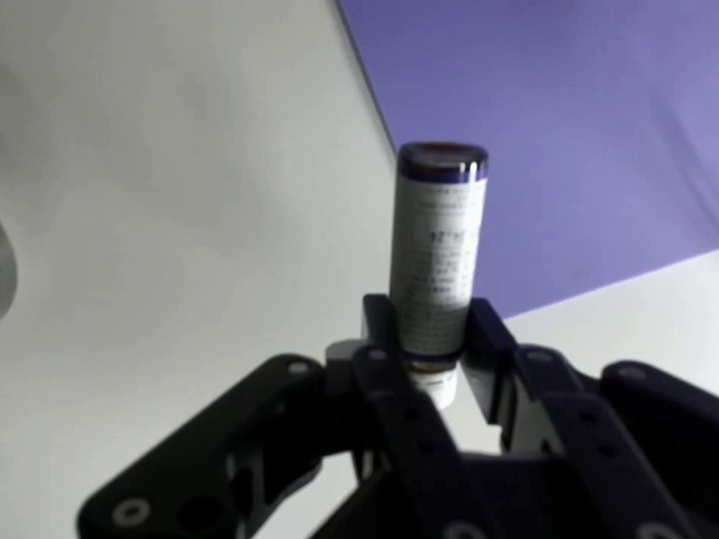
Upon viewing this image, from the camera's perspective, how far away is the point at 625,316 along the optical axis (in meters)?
0.275

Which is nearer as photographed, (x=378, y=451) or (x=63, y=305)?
(x=378, y=451)

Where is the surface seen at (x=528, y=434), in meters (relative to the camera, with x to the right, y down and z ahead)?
(0.036, 0.036, 0.121)

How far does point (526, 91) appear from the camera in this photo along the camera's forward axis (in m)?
0.231

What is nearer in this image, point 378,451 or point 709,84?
point 378,451

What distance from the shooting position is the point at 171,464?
0.089 meters

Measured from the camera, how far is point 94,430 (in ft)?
1.001

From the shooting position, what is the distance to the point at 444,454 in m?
0.089

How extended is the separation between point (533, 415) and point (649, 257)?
18.0cm

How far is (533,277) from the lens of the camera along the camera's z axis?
0.266m

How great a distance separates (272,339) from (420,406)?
18.8 cm

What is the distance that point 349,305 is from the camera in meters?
0.272

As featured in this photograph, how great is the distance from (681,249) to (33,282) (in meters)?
0.311

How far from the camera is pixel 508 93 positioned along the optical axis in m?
0.232

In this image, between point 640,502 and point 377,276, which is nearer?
point 640,502

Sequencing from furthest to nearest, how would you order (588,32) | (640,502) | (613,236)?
(613,236) > (588,32) > (640,502)

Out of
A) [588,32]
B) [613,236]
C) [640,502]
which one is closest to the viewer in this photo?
[640,502]

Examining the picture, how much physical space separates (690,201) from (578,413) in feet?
0.627

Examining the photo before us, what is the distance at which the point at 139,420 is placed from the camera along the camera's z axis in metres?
0.302

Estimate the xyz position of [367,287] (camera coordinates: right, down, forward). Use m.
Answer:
(0.004, 0.009, 0.269)

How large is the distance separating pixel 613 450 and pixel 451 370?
7.4cm

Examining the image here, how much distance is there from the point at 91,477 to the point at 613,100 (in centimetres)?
34.0

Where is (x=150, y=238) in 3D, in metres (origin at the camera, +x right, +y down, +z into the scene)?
(-0.100, -0.015, 0.258)
